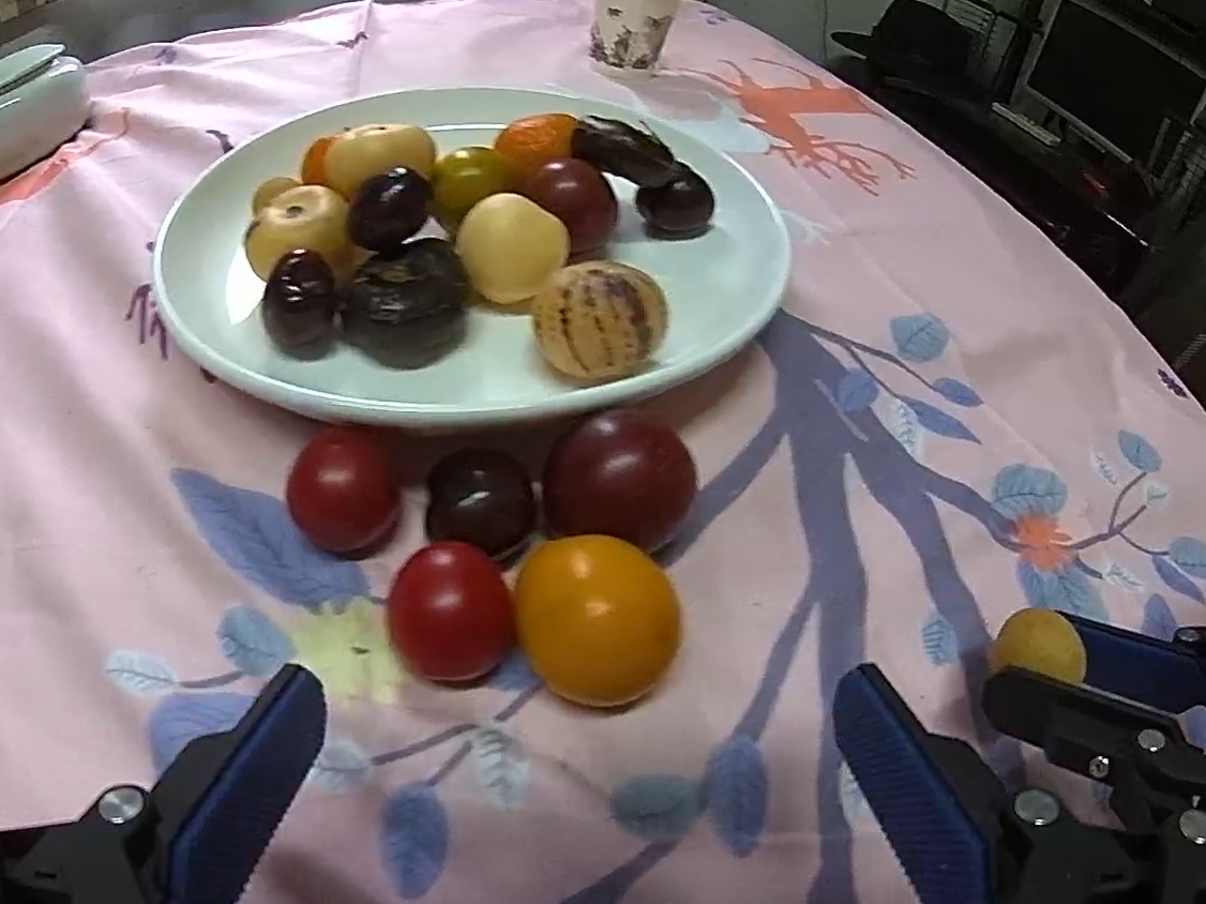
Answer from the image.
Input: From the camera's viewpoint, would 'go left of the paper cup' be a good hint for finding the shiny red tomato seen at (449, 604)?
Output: yes
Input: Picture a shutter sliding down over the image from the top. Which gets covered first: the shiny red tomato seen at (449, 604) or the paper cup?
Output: the paper cup
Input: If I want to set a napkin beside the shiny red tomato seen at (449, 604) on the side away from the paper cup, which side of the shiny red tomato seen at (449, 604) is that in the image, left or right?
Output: left
